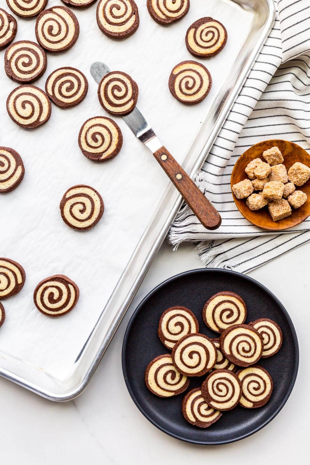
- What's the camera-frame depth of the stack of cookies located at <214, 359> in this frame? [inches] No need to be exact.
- 20 inches
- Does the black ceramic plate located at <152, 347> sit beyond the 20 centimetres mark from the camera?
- yes
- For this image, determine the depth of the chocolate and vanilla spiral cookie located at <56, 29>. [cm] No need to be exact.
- 50 centimetres
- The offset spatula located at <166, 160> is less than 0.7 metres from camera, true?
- yes
